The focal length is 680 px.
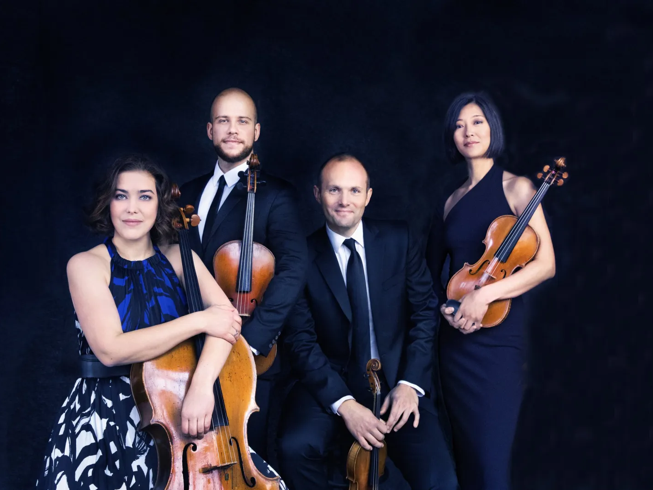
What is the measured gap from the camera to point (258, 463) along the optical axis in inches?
80.5

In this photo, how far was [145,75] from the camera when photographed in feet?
12.0

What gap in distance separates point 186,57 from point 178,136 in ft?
1.41

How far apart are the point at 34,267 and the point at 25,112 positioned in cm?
78

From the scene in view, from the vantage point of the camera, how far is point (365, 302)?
2.75 m

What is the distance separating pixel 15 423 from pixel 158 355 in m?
1.86

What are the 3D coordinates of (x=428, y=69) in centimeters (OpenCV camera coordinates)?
(57, -98, 378)

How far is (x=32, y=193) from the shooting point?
3.45 m

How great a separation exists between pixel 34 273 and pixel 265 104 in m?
1.49

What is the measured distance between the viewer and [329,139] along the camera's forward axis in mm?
3760

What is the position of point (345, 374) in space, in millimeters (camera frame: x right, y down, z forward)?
(76, 521, 2726)

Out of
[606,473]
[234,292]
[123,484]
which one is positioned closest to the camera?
[123,484]

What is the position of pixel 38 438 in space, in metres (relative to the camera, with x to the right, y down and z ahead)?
(-1.46, 0.98, 3.44)

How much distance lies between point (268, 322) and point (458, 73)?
1974mm

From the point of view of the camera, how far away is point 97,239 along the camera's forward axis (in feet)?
11.6

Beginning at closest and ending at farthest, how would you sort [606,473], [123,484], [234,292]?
[123,484] < [234,292] < [606,473]

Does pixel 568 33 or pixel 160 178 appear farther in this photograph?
pixel 568 33

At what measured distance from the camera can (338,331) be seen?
2730 mm

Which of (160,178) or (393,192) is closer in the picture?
(160,178)

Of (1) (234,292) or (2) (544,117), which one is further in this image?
(2) (544,117)

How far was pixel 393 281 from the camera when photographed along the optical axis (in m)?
2.77

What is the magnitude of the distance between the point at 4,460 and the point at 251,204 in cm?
194

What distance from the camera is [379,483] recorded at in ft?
8.35
